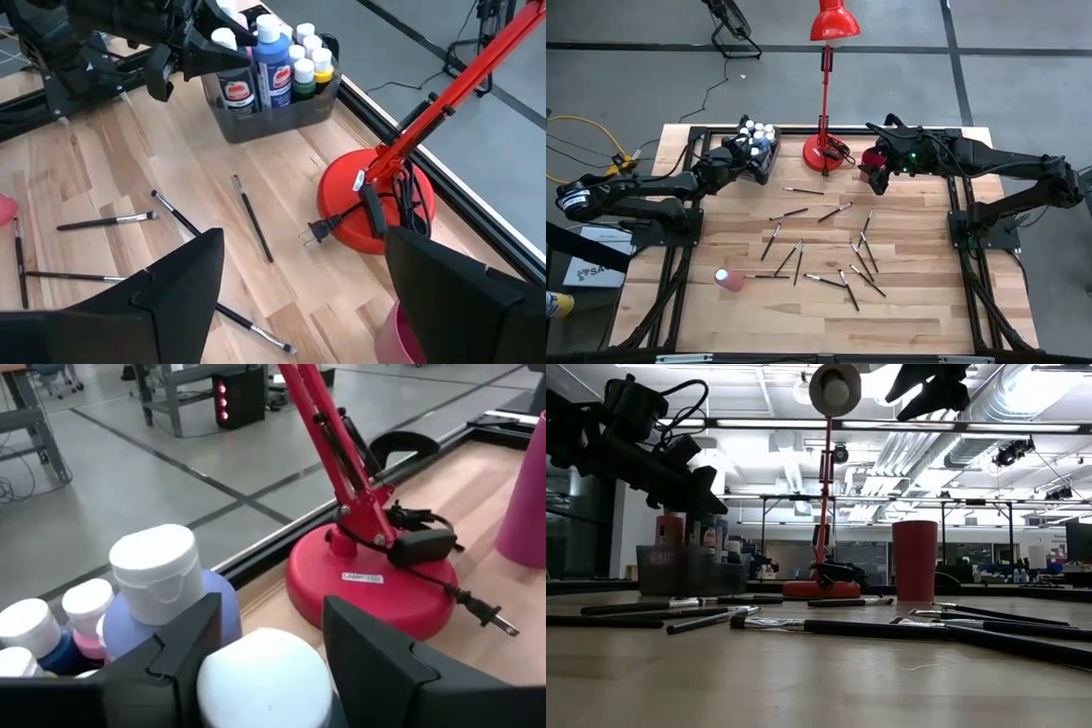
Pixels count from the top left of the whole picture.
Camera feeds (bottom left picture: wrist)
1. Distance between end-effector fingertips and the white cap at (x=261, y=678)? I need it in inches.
1.5 in
